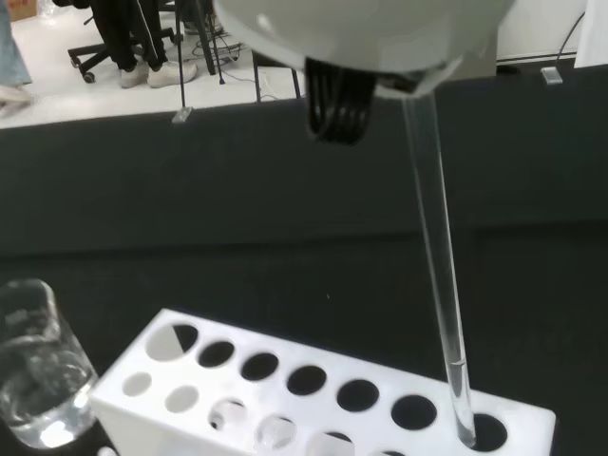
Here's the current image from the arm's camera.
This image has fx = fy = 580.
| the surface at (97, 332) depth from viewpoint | 48.8 centimeters |
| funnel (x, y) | can't see any funnel |
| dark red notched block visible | no |
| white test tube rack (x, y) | (313, 403) |
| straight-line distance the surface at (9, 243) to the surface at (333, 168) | 35.6 centimeters |
